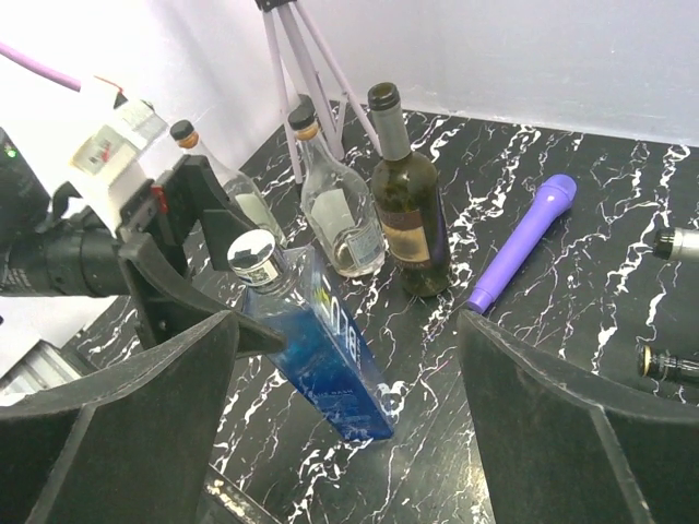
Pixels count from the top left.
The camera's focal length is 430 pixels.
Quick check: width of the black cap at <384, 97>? ~2.7 cm
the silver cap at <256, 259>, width ~3.2 cm
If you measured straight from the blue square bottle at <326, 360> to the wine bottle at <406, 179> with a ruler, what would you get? ~20.2 cm
